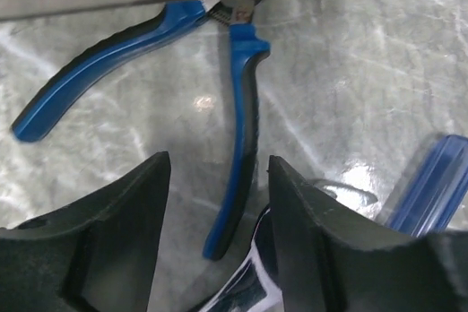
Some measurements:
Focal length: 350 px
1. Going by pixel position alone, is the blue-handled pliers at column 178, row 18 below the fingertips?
No.
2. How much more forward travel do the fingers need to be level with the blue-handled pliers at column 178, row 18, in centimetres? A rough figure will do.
About 6 cm along the axis.
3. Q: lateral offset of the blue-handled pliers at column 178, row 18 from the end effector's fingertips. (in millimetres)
Something like 20 mm to the left.
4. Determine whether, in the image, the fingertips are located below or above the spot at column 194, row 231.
In the image, the fingertips are above the spot at column 194, row 231.
